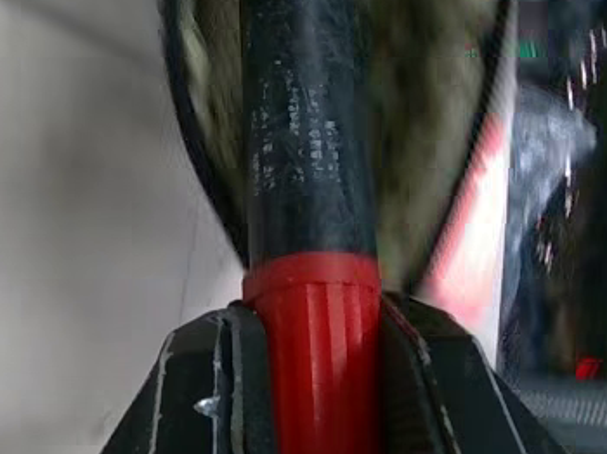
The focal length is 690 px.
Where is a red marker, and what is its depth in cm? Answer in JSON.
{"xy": [299, 96], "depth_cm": 10.2}
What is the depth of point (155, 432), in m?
0.067
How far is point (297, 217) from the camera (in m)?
0.094
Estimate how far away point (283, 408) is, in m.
0.086
